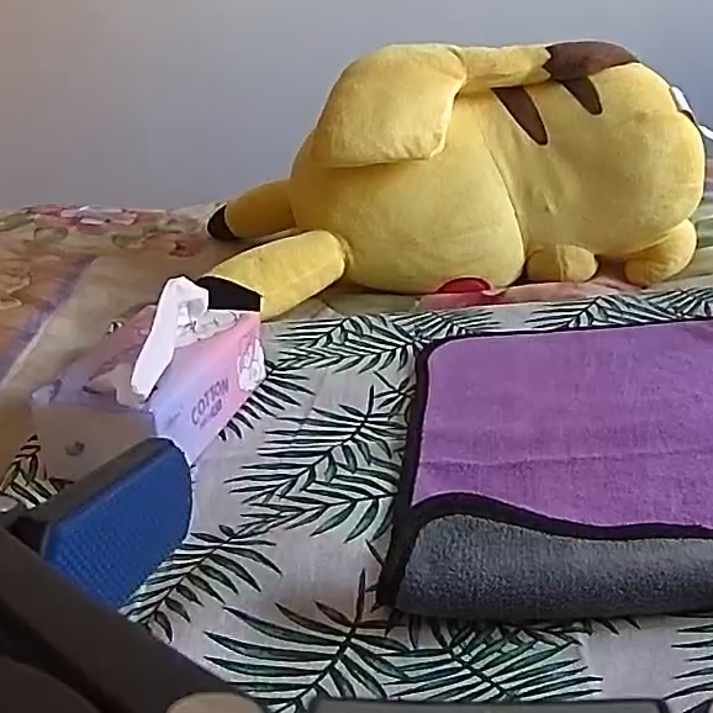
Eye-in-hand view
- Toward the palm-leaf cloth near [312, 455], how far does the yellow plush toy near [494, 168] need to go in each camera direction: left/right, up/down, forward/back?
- Left by 4.1 inches; down by 7.4 inches; back by 12.0 inches
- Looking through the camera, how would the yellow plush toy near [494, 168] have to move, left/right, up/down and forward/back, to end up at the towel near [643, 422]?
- Right by 3.4 inches; down by 6.7 inches; back by 11.6 inches
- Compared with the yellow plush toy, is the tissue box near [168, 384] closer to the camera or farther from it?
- Closer
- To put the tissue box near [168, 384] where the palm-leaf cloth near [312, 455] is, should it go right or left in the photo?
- Right
